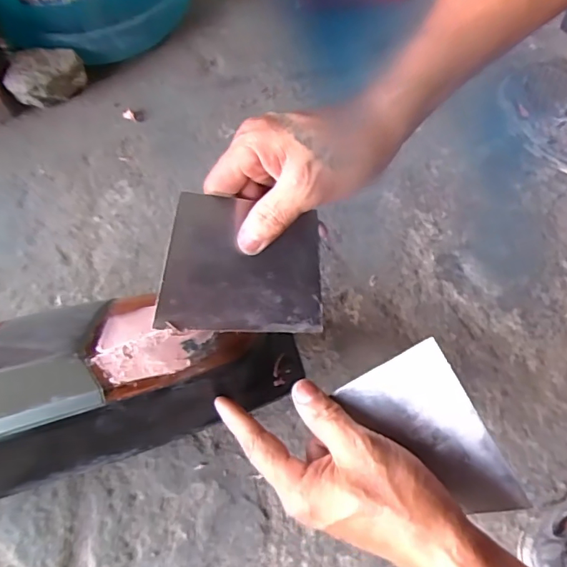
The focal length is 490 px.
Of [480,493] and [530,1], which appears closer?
[530,1]

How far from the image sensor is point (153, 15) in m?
0.598

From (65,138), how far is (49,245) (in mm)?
146

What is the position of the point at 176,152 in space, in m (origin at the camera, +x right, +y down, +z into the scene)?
(-0.126, -0.155, 0.576)

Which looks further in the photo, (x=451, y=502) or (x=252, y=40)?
(x=252, y=40)

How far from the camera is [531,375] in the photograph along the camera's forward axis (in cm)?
46.2

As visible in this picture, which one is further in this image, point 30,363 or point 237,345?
point 237,345

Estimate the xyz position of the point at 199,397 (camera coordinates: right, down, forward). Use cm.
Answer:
(-6.0, 8.1, 34.8)

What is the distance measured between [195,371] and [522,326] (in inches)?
13.14

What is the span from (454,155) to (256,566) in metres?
0.480

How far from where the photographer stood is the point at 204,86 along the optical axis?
0.620m

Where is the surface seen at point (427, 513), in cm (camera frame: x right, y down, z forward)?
(7.9, 12.6, 26.8)

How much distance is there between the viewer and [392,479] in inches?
10.98

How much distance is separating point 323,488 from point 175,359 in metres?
0.125

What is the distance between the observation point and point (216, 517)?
409 mm

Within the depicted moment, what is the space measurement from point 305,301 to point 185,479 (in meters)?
0.197

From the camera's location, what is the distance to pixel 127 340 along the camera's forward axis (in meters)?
0.312

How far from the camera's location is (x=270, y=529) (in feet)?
1.333

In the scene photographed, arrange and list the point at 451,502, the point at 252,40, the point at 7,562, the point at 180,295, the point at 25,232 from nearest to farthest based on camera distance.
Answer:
the point at 451,502
the point at 180,295
the point at 7,562
the point at 25,232
the point at 252,40

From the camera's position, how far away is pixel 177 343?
32.0 cm

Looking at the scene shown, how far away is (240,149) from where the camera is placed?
0.307 m

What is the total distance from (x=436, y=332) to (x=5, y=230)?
0.467 m

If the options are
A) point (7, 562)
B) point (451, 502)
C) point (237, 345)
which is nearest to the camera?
point (451, 502)
